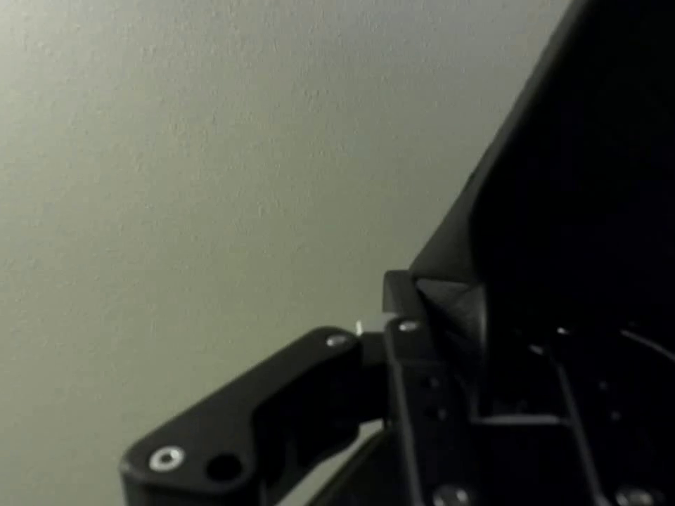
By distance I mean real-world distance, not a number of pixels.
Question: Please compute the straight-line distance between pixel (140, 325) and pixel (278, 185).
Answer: Just about 273 mm.

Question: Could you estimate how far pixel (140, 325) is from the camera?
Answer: Around 713 mm.

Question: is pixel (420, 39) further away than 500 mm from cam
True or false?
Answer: True

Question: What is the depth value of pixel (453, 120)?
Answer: 766 mm or so.

